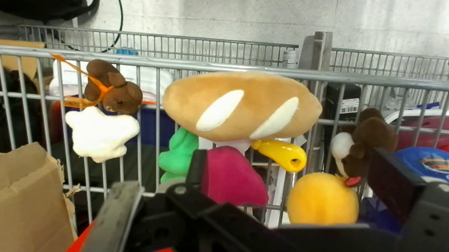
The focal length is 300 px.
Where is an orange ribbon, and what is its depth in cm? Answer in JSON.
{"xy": [105, 90], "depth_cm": 27.1}
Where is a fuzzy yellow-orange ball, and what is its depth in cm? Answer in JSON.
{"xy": [322, 202], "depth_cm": 27.0}
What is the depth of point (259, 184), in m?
0.284
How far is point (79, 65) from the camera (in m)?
0.297
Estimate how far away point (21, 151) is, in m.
0.298
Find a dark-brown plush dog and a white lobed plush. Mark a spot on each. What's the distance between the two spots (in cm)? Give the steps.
Dark-brown plush dog: pixel (371, 135), depth ≈ 25.8 cm
White lobed plush: pixel (101, 133), depth ≈ 28.5 cm
Offset across the image ≈ 24.6 cm
Depth offset = 28.5 - 25.8 = 2.7 cm
Straight-line distance = √(offset across the image² + depth offset²) = √(24.6² + 2.7²) = 24.7 cm
